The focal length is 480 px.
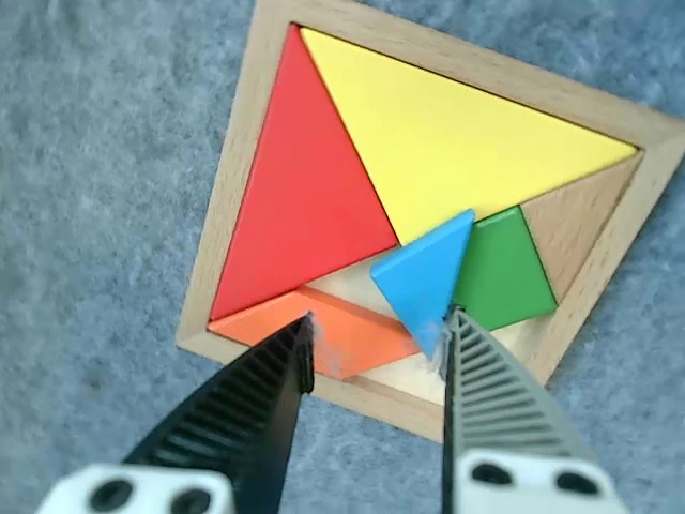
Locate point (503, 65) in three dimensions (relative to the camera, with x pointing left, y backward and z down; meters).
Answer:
(-0.041, -0.124, -0.049)

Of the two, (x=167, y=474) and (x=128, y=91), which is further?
(x=128, y=91)

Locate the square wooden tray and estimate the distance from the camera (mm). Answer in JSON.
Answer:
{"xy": [227, 193], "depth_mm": 145}

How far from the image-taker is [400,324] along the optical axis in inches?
6.08

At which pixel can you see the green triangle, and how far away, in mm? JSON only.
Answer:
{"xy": [503, 269], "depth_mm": 140}

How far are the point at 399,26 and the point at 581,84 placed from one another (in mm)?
49

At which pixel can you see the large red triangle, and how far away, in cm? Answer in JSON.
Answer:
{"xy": [305, 193], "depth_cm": 14.1}

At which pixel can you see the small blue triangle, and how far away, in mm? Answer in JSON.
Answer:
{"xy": [428, 278], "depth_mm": 136}

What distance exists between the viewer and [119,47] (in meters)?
0.143

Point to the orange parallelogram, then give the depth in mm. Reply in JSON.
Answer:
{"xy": [348, 335], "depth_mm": 153}

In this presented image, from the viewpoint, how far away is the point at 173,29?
0.458ft

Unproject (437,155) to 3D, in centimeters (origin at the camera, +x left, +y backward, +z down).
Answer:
(-2.6, -13.2, -2.7)

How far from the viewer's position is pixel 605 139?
0.126 m

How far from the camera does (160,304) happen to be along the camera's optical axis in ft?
0.553

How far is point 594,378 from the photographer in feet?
0.516

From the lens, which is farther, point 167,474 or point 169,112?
point 169,112

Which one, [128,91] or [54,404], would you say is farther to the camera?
[54,404]

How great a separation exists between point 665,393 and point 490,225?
84 millimetres

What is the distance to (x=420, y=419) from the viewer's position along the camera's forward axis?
162mm

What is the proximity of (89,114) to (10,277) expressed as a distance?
6.9cm

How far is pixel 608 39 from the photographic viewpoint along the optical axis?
0.414 feet

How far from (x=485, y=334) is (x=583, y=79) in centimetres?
7.5
